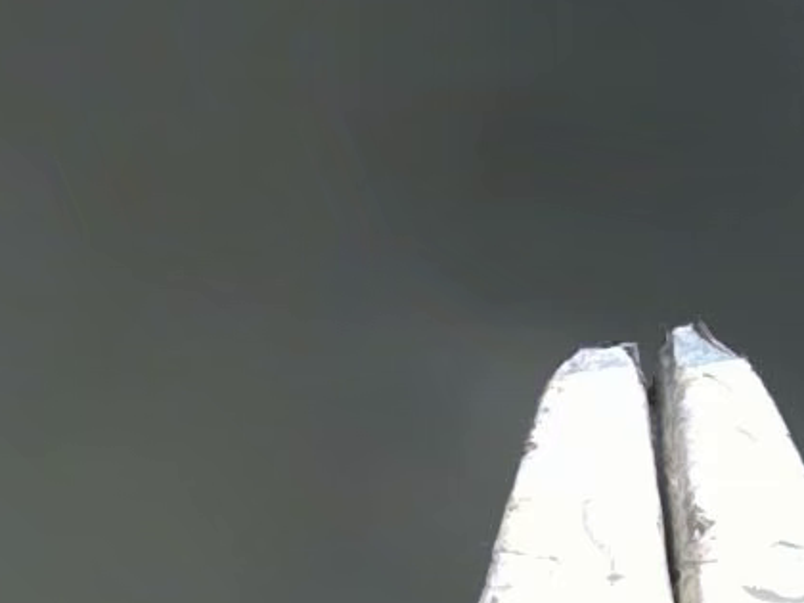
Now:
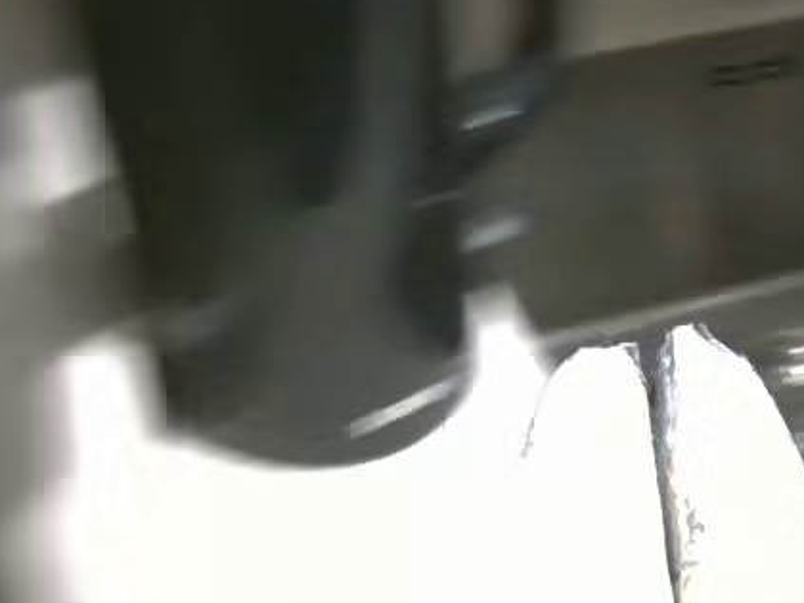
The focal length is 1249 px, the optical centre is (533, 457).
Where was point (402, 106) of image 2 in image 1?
out of view
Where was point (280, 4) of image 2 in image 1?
out of view
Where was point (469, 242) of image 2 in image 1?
out of view
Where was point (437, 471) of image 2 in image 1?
out of view
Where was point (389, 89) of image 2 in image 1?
out of view
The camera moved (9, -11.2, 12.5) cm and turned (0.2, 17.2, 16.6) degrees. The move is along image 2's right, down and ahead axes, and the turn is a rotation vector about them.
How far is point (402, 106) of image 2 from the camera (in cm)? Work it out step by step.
Same point in image 1: out of view, so can't triangulate
Estimated depth ≈ 38.9 cm
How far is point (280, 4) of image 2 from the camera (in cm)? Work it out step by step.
Same point in image 1: out of view, so can't triangulate
Estimated depth ≈ 34.9 cm
